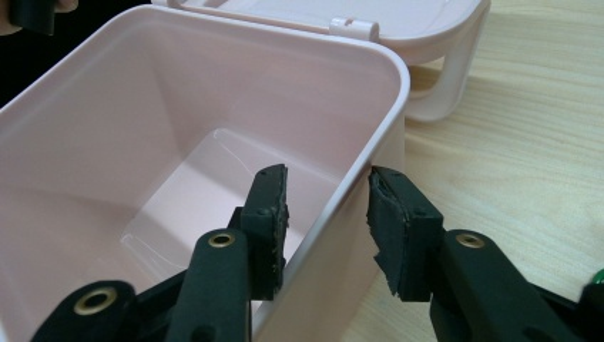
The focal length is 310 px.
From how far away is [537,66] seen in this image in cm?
24.5

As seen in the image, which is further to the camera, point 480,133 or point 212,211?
point 212,211

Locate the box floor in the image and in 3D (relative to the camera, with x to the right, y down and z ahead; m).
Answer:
[185,193], at (-0.103, 0.020, 0.276)

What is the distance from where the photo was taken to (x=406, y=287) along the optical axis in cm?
7.5

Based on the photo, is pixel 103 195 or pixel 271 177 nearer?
pixel 271 177

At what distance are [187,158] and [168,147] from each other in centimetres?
2.2

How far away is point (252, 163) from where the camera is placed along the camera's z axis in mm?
273

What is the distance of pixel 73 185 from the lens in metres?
0.225

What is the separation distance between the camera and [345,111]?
0.564 ft

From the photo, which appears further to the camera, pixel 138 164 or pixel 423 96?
pixel 138 164

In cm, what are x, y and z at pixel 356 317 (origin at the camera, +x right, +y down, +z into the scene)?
(3.4, 8.9, 18.8)

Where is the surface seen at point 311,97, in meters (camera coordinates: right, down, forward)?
(0.006, -0.043, 0.181)

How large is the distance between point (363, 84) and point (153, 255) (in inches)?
8.46

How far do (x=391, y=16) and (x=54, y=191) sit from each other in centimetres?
25.7

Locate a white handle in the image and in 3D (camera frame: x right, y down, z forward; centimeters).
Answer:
(445, 79), at (10.1, -6.5, 21.8)

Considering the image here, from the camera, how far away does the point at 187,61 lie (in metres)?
0.235

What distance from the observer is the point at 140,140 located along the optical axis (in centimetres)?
25.5

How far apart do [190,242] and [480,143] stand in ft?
0.771

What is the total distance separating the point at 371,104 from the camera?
0.151m
